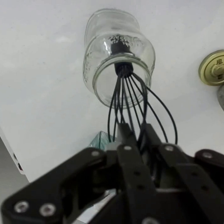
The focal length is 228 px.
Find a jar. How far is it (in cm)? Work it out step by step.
Location: (93, 59)
Endpoints: (84, 56), (155, 60)
Size in the image = √((155 − 84)² + (60 − 56)²) = 71 px
True size ≈ 8.3 cm
Depth = focal length × true size / size in the image = 228 × 8.3 / 71 = 26.7 cm
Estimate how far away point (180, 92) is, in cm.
43.6
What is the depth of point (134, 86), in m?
0.248
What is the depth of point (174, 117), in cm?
47.1
